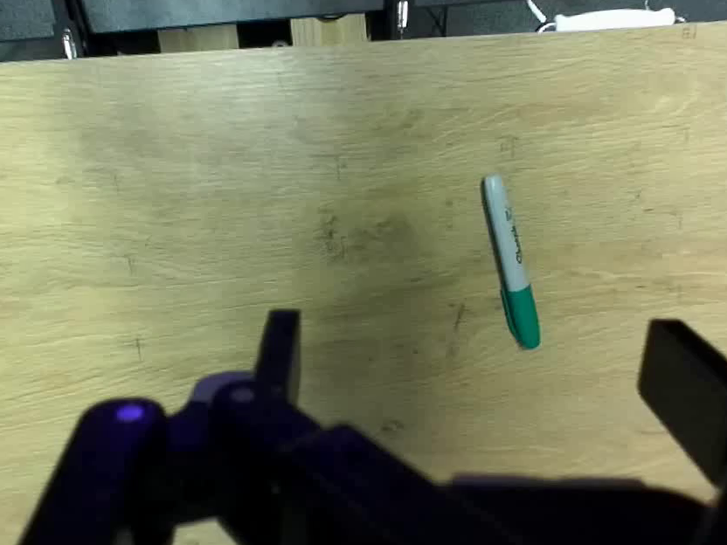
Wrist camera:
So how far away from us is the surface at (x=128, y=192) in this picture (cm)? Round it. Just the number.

43

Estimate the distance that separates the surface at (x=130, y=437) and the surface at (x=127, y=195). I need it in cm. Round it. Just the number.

36

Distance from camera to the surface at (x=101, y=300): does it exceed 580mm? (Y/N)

N

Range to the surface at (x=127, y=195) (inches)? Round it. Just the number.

17

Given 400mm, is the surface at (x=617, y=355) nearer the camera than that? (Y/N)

N

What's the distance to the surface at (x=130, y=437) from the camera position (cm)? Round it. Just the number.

10

